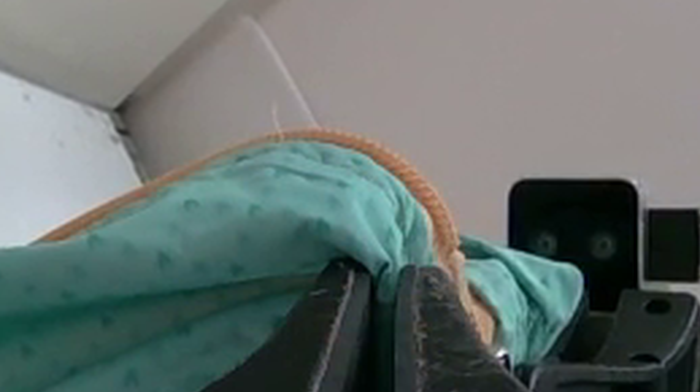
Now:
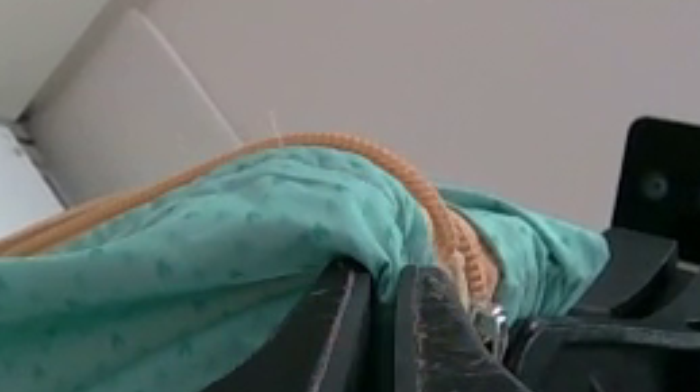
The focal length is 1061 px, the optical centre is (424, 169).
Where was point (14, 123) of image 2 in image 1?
[113, 111]
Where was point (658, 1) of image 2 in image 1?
out of view
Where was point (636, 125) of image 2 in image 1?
moved
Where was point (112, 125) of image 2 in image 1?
[209, 127]
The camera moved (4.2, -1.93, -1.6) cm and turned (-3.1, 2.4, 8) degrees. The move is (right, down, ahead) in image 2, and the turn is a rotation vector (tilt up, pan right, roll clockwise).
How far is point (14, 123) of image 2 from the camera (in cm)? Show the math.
Same point in image 1: (113, 111)
Lens distortion: small
Corrected for the turn = (113, 111) rotated by (3.1, -2.4, -8) degrees = (54, 100)
Shift in x = 54 - 14 = 40 px
Pixels from centre = 54 - 424 = -370 px
Depth = (focal length · move right - pixels from centre · move ahead) / shift = (1061 · 4.2 - (-370) · (-1.6)) / 40 = (4456.2 - 592) / 40 = 3864.2 / 40 = 96.6 cm
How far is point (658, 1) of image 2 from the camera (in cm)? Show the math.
Same point in image 1: out of view, so can't triangulate
Estimated depth ≈ 79.8 cm
